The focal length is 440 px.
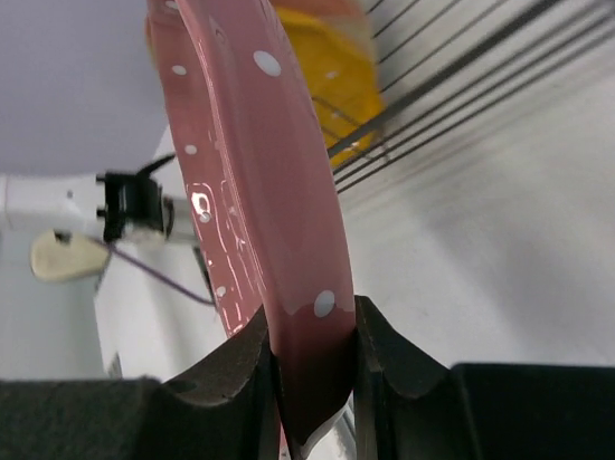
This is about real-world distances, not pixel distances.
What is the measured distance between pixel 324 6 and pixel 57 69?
1.773 feet

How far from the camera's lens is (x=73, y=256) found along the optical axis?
1.920 metres

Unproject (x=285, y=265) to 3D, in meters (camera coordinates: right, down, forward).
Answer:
(-0.005, 0.007, 0.093)

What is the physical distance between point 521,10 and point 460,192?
14.2 cm

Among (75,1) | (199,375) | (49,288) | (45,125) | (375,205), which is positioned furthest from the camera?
(49,288)

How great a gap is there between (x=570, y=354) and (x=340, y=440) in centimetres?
23.1

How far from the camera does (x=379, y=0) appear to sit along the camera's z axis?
1.420 ft

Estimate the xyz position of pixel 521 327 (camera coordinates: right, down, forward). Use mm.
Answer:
(149, 68, 300)

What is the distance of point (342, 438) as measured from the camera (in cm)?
41.4

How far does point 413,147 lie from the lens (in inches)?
15.16

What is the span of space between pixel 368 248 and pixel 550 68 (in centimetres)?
20.9

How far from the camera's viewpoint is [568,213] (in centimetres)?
28.5

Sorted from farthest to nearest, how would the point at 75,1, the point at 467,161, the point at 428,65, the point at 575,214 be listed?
1. the point at 75,1
2. the point at 428,65
3. the point at 467,161
4. the point at 575,214

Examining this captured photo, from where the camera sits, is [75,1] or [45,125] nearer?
[75,1]

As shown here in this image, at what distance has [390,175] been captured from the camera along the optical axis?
15.98 inches

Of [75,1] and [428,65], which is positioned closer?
[428,65]

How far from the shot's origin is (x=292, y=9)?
0.330 m

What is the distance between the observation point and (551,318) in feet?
0.936

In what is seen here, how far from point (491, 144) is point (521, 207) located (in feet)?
0.183

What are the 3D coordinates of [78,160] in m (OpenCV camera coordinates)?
(-0.419, -0.128, 0.816)

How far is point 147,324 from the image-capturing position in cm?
82.0

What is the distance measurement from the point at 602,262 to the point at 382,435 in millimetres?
263

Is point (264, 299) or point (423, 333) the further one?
point (423, 333)
